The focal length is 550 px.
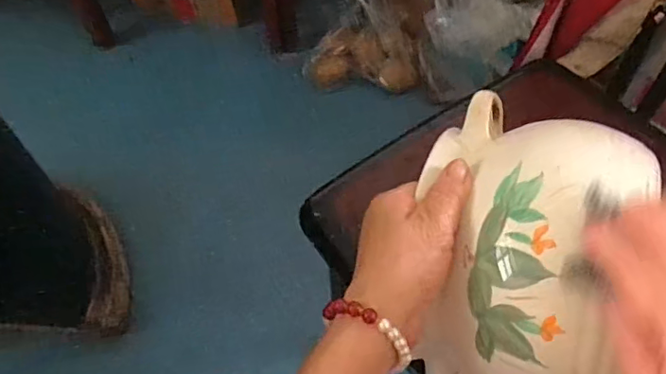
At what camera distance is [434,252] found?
0.986 ft

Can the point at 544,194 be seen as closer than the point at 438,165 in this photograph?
Yes

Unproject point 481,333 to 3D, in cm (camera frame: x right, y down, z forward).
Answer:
(8.5, 8.3, 31.2)

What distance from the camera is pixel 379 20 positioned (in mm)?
1169

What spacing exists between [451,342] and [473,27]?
2.730ft

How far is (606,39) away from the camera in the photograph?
0.606 m

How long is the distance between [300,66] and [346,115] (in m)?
0.157

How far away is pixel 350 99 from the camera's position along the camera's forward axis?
1.310 m

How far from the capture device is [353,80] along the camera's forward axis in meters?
1.300

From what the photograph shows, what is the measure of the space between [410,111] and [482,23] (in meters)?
0.305

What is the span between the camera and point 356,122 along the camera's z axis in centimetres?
132.3

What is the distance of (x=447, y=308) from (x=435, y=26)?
0.864m

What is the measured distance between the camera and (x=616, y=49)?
60.1cm

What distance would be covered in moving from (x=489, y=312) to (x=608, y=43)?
17.61 inches

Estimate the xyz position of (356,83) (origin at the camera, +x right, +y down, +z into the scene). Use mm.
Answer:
(58, -245, 1300)

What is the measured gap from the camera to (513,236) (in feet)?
0.982

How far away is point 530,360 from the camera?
29.8cm

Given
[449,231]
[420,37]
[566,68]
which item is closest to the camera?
[449,231]

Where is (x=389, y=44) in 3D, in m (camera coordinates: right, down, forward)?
(0.125, -0.311, 1.178)

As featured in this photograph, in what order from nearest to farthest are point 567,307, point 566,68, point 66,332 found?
point 567,307 < point 566,68 < point 66,332

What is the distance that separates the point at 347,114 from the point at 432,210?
1.020 metres

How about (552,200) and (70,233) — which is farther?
(70,233)
